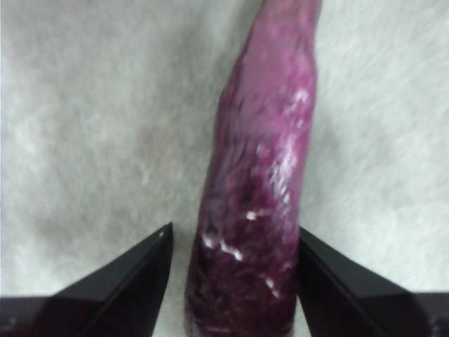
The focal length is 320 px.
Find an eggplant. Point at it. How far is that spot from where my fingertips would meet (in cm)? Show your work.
Where the fingertips would meet: pixel (229, 233), depth ~ 13.3 cm
Eggplant: pixel (259, 176), depth ~ 9.9 cm
Forward = object depth - fingertip depth = 9.9 - 13.3 = -3.4 cm
Right of the fingertips ~ 0.9 cm
Down from the fingertips ~ -2.5 cm
Straight-line distance = sqrt(forward**2 + right**2 + down**2) = sqrt((-3.4)**2 + 0.9**2 + (-2.5)**2) = 4.3 cm
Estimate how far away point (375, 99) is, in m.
0.143
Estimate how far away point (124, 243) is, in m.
0.143
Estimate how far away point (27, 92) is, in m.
0.142
